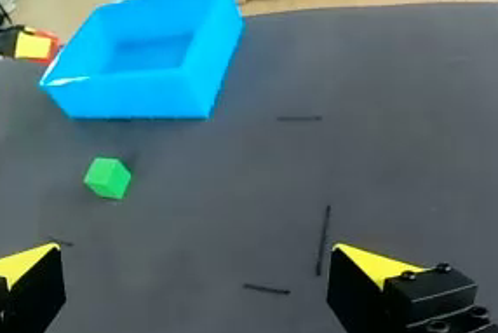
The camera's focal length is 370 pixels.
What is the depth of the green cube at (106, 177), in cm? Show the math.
True size ~ 4.9 cm
Opposite edges: (85, 170), (130, 185)
Size in the image = sqrt((130 - 85)**2 + (185 - 170)**2) = 47 px
Depth = focal length * true size / size in the image = 370 * 4.9 / 47 = 38.6 cm
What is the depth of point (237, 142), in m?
0.356
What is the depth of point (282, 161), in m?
0.323
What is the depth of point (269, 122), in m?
0.357
